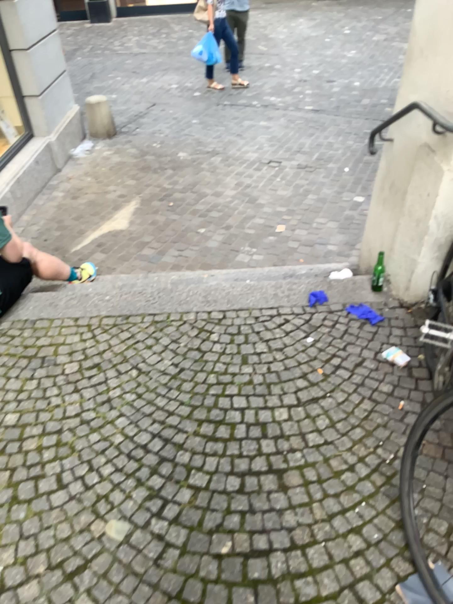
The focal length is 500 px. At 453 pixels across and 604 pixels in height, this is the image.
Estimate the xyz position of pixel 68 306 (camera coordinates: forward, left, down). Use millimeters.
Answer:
(2566, 811, 58)

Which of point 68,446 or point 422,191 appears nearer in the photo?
point 68,446

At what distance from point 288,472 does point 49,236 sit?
3.02 metres

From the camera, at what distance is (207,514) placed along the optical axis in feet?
5.16

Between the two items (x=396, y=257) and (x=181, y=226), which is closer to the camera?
(x=396, y=257)

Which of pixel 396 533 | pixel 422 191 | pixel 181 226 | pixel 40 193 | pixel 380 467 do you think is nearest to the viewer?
pixel 396 533

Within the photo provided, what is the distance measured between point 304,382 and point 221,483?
59cm

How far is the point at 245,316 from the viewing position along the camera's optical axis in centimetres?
245

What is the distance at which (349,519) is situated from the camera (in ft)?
5.05

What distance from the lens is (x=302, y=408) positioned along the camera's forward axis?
1941mm

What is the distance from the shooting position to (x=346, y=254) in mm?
3674

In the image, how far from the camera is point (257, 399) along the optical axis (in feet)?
6.55

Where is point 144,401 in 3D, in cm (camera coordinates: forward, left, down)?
(201, 33, 43)

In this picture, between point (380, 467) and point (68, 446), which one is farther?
point (68, 446)

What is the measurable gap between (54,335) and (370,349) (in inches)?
58.1

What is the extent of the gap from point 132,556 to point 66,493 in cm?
34

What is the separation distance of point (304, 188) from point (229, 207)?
0.79 m

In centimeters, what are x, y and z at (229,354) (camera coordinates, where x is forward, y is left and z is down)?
(223, -2, 26)

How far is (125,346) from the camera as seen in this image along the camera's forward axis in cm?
230

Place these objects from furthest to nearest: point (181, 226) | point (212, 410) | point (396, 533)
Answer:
point (181, 226), point (212, 410), point (396, 533)

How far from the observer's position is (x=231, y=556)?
146 centimetres

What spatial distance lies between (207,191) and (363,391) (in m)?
3.15

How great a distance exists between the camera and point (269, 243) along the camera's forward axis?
152 inches
